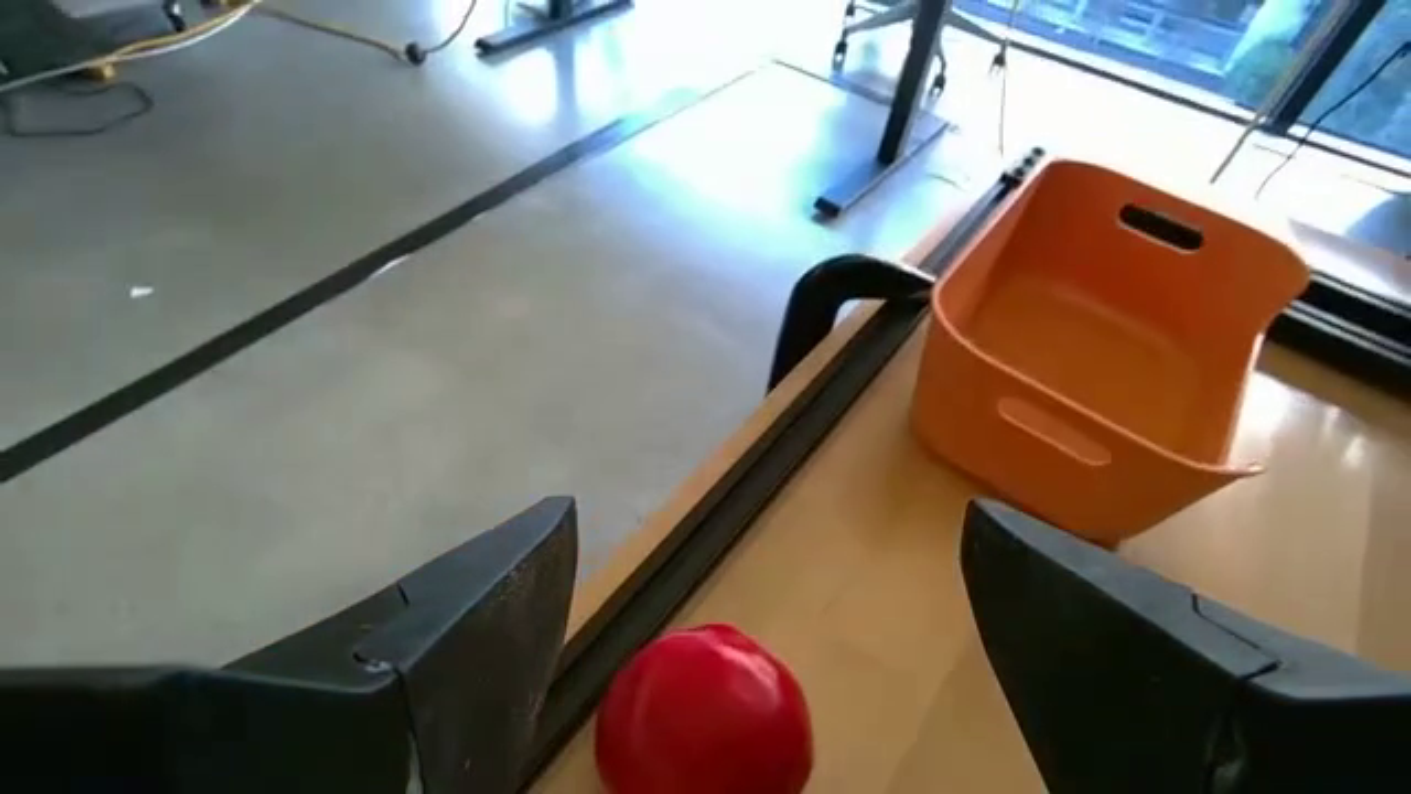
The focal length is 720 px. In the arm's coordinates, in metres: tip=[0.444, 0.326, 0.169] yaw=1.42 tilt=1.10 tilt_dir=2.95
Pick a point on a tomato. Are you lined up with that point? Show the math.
Tomato: pixel (702, 713)
Where the gripper would land if lowered straight down: (713, 777)
Gap right in the image ≈ -0.003 m
Gap up in the image ≈ 0.016 m
Image right, in the arm's axes = (cos(yaw), sin(yaw)) = (cos(1.42), sin(1.42)) = (0.150, 0.989)
Image up, in the arm's axes = (-sin(yaw), cos(yaw)) = (-0.989, 0.150)
Move = gap right × image right + gap up × image up = -0.003 × (0.150, 0.989) + 0.016 × (-0.989, 0.150) = (-0.016, -0.001) m
Goal = tip + move = (0.444, 0.326) + (-0.016, -0.001) = (0.428, 0.325) m
Length of the move = √((-0.016)² + (-0.001)²) = 0.016 m
Lined up (within 0.02 m)? 0.016 < 0.02, so yes
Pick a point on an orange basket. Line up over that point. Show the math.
Orange basket: pixel (1110, 298)
Where the gripper would land if lowered straight down: (713, 777)
Gap right in the image ≈ 0.243 m
Gap up in the image ≈ 0.278 m
Image right, in the arm's axes = (cos(yaw), sin(yaw)) = (cos(1.42), sin(1.42)) = (0.150, 0.989)
Image up, in the arm's axes = (-sin(yaw), cos(yaw)) = (-0.989, 0.150)
Move = gap right × image right + gap up × image up = 0.243 × (0.150, 0.989) + 0.278 × (-0.989, 0.150) = (-0.238, 0.282) m
Goal = tip + move = (0.444, 0.326) + (-0.238, 0.282) = (0.206, 0.608) m
Length of the move = √((-0.238)² + 0.282²) = 0.369 m
Already lined up (within 0.02 m)? 0.369 ≥ 0.02, so no
